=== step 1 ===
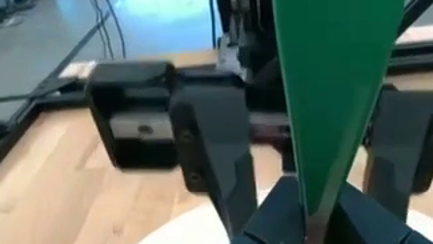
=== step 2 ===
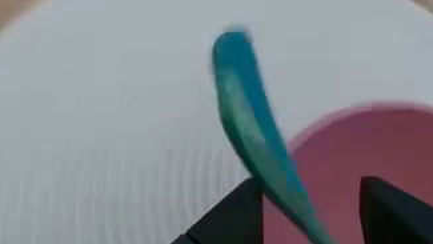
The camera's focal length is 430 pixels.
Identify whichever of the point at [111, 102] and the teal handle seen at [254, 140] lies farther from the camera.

The point at [111, 102].

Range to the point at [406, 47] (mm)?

285 millimetres.

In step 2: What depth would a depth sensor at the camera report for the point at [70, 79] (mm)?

214 millimetres.

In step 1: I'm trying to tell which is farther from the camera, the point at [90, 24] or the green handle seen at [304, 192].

The point at [90, 24].

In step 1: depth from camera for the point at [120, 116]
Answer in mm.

186 millimetres.

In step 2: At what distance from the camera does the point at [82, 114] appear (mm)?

204 millimetres.

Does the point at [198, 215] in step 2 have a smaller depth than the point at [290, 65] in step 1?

No.

